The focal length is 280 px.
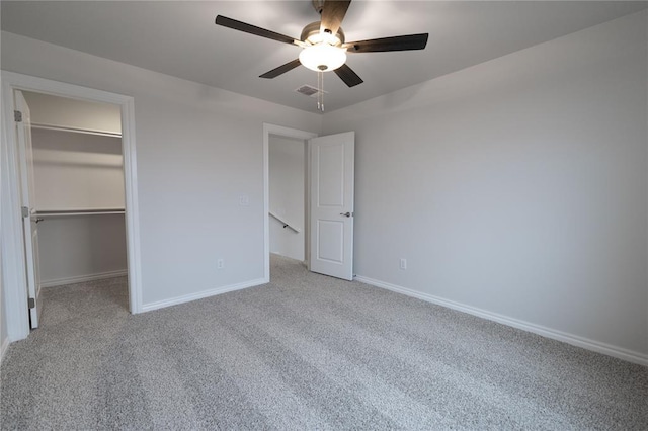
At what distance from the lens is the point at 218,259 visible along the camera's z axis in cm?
327

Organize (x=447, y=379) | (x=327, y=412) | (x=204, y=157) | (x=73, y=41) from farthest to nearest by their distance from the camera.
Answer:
(x=204, y=157) → (x=73, y=41) → (x=447, y=379) → (x=327, y=412)

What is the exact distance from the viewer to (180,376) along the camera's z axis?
69.1 inches

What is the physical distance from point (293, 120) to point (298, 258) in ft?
8.24

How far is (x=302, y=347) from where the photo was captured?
6.93ft

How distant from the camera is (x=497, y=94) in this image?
8.16 feet

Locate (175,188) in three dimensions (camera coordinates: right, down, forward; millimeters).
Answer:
(-1548, -280, 2906)

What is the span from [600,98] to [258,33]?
242cm

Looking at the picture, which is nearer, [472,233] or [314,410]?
[314,410]

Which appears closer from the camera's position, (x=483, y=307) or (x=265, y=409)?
(x=265, y=409)

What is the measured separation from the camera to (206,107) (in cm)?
308

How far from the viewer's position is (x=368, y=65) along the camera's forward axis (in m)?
2.58

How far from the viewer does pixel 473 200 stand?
2.69 metres

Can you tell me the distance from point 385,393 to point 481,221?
1821 mm

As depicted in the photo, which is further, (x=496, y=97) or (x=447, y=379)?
(x=496, y=97)

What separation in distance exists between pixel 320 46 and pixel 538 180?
6.67ft

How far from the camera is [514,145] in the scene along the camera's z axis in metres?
2.41

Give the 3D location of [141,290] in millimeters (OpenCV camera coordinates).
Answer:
(-1789, 739, 2727)

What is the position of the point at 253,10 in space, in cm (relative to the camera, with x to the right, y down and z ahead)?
(-46, -135, 183)

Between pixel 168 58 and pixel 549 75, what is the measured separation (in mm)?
3187

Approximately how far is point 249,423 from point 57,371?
54.6 inches

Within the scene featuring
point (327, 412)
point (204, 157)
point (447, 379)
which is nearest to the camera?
point (327, 412)

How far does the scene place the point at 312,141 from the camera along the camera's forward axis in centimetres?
407
